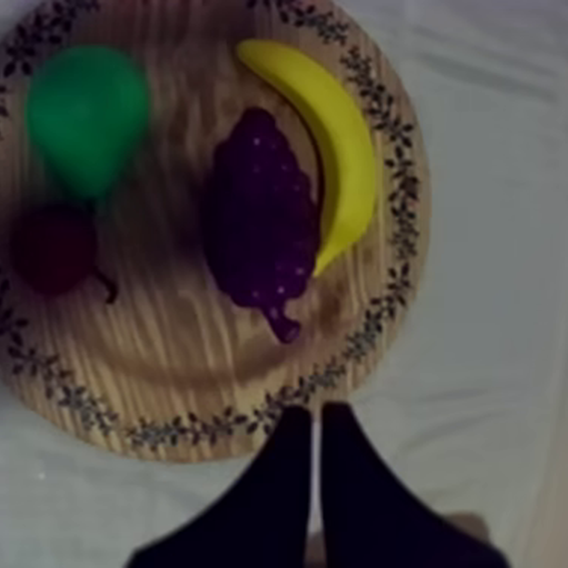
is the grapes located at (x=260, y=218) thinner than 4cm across no
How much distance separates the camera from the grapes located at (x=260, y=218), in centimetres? about 30.8cm
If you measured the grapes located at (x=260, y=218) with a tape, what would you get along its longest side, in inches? about 4.6in
